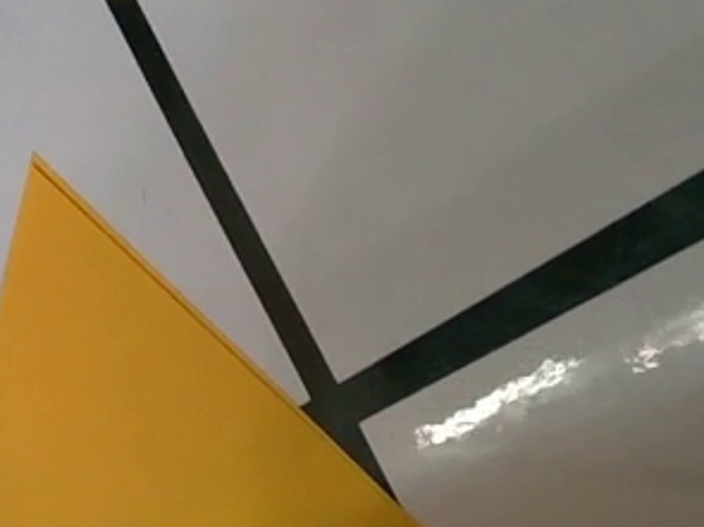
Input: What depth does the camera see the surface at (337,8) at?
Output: I'd estimate 0.078 m.
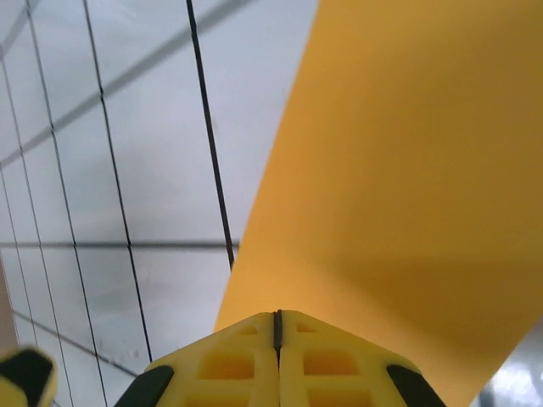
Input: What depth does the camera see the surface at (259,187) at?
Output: I'd estimate 0.141 m.
